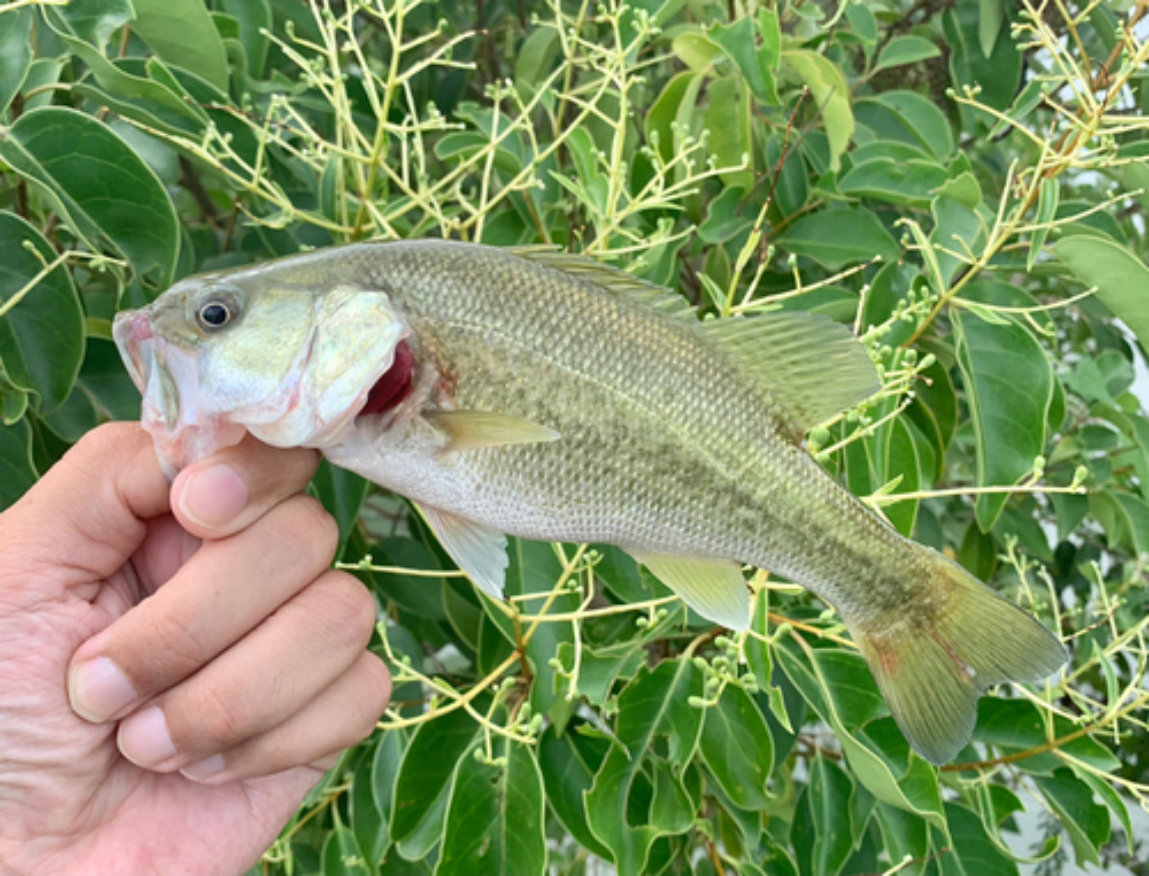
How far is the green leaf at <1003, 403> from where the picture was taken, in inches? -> 16.3
